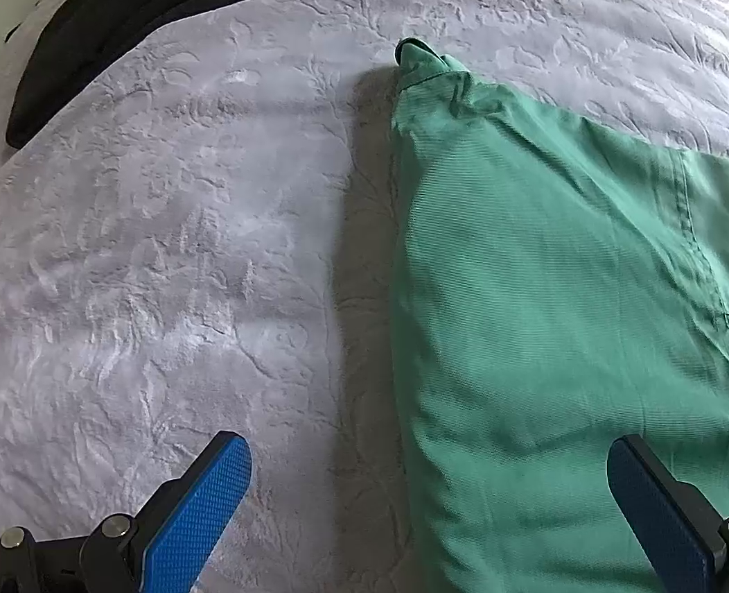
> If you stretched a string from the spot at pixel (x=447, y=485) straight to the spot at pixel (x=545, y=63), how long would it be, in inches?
~12.4 in
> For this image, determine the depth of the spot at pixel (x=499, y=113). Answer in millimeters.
It's 234 mm away.
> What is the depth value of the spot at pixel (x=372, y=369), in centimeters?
It's 25.1 cm away.
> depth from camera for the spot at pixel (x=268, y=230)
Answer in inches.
Roughly 11.6 in from the viewpoint.
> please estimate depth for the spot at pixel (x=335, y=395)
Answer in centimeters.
Approximately 24.9 cm.
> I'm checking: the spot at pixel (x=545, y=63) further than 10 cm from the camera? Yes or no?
yes
